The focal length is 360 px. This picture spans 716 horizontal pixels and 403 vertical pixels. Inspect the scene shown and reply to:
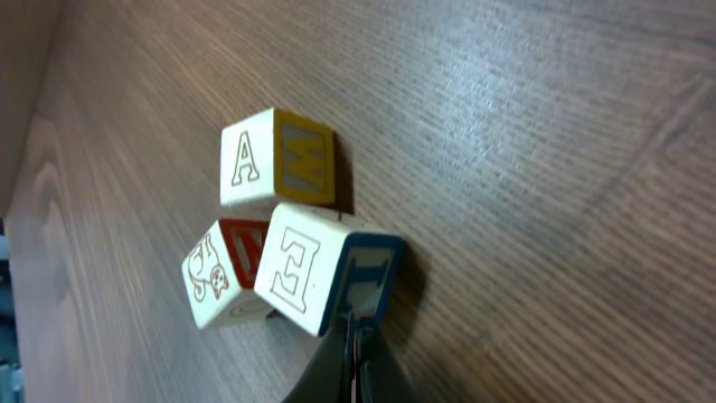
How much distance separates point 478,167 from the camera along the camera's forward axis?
0.105m

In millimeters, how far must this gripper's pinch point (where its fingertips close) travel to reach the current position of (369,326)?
12

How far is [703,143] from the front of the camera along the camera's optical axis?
76 mm

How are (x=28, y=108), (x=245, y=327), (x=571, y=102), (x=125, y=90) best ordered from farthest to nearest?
(x=28, y=108) → (x=125, y=90) → (x=245, y=327) → (x=571, y=102)

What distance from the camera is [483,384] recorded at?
97 mm

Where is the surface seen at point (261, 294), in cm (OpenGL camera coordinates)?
(-2.9, -2.9, -11.1)

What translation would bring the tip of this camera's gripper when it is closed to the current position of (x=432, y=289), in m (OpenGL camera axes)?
(0.024, 0.008, -0.015)

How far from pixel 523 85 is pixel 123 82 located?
1.012ft

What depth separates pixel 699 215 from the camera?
0.075 m

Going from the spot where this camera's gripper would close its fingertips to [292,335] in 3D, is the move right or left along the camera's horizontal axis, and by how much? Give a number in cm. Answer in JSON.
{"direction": "left", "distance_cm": 2.4}

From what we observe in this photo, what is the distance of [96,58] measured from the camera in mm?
343

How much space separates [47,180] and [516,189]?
502mm

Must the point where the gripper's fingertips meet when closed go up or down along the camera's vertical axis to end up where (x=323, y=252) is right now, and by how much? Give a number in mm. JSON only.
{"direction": "up", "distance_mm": 21}

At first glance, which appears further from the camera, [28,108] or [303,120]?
[28,108]

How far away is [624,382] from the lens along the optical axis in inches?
3.13

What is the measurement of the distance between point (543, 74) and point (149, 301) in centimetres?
23.8

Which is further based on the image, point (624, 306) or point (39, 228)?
point (39, 228)

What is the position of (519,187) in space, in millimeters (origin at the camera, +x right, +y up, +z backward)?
(44, 4, -98)

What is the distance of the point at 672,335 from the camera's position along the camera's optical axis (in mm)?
76

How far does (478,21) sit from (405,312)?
0.303 feet

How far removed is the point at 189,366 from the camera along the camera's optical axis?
187 mm

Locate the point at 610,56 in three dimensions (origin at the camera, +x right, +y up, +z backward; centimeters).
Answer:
(6.3, 3.5, -8.8)

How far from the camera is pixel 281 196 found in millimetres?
115

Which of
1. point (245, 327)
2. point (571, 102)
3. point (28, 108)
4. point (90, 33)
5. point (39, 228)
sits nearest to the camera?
point (571, 102)

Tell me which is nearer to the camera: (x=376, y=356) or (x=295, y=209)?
(x=376, y=356)

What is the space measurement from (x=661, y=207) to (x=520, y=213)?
29mm
